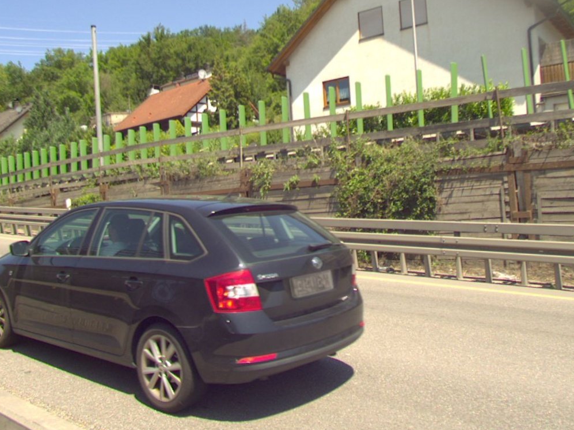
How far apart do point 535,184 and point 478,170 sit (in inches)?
37.9

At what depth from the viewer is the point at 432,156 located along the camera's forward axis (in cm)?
1067

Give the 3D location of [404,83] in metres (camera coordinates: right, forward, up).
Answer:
(5.09, 24.94, 5.58)

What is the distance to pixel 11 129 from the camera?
72.4 metres

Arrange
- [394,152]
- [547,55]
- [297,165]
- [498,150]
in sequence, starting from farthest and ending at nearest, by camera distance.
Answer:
[547,55] > [297,165] > [394,152] > [498,150]

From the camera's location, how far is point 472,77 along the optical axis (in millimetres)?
23283

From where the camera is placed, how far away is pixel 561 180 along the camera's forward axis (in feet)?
31.0

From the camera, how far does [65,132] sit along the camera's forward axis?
33.8 metres

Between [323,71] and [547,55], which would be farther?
[323,71]

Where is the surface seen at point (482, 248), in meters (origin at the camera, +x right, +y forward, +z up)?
(1.08, 3.24, -0.17)

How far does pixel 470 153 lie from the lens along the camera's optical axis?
10409 millimetres

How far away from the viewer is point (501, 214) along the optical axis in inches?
395

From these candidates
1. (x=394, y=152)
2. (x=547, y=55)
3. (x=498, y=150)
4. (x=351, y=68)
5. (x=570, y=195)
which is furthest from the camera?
(x=351, y=68)

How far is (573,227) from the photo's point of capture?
331 inches

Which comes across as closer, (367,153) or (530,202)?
(530,202)

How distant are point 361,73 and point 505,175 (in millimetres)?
17067

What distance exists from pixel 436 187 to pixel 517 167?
1.42m

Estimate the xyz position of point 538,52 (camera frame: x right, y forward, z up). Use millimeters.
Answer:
(9544, 22044, 6057)

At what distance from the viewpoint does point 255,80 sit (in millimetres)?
65982

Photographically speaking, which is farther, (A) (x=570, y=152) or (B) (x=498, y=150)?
(B) (x=498, y=150)

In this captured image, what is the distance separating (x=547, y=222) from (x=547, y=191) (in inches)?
20.0

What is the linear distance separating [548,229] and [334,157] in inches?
171

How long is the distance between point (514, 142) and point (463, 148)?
93 cm
